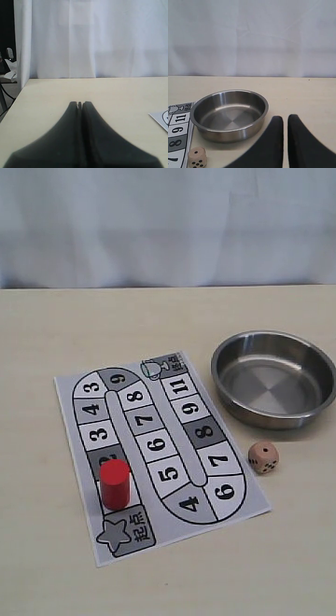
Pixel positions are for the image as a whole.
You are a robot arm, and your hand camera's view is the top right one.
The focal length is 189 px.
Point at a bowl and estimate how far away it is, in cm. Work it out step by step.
Position in the image: (228, 135)
Edges: (190, 118), (265, 114)
Size in pixels = √((265 - 190)² + (118 - 114)²) = 75 px
Real size ≈ 16.2 cm
Distance = focal length × real size / size in pixels = 189 × 16.2 / 75 = 40.8 cm
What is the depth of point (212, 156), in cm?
38.1
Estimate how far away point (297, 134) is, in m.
0.089
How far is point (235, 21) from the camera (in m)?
0.631
